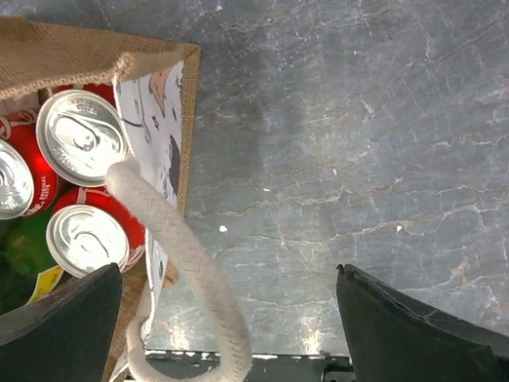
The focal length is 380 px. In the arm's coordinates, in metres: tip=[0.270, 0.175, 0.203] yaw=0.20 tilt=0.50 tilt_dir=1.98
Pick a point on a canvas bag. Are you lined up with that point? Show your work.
Canvas bag: pixel (37, 54)
Spot straight below the gripper: (227, 277)
Error right in the image ~ -0.139 m
Error up in the image ~ 0.086 m
Image right, in the arm's axes = (cos(yaw), sin(yaw)) = (cos(0.20), sin(0.20)) = (0.980, 0.199)
Image up, in the arm's axes = (-sin(yaw), cos(yaw)) = (-0.199, 0.980)
Move = error right * image right + error up * image up = -0.139 * (0.980, 0.199) + 0.086 * (-0.199, 0.980) = (-0.153, 0.057) m
New position = tip + move = (0.270, 0.175) + (-0.153, 0.057) = (0.117, 0.232) m
Distance to move = sqrt((-0.153)**2 + 0.057**2) = 0.163 m
Lined up (within 0.02 m)? 0.163 >= 0.02, so no
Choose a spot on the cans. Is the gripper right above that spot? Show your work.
Cans: pixel (81, 136)
Spot straight below the gripper: (227, 277)
Error right in the image ~ -0.090 m
Error up in the image ~ 0.042 m
Image right, in the arm's axes = (cos(yaw), sin(yaw)) = (cos(0.20), sin(0.20)) = (0.980, 0.199)
Image up, in the arm's axes = (-sin(yaw), cos(yaw)) = (-0.199, 0.980)
Move = error right * image right + error up * image up = -0.090 * (0.980, 0.199) + 0.042 * (-0.199, 0.980) = (-0.097, 0.023) m
New position = tip + move = (0.270, 0.175) + (-0.097, 0.023) = (0.173, 0.198) m
Distance to move = sqrt((-0.097)**2 + 0.023**2) = 0.100 m
Lined up (within 0.02 m)? 0.100 >= 0.02, so no
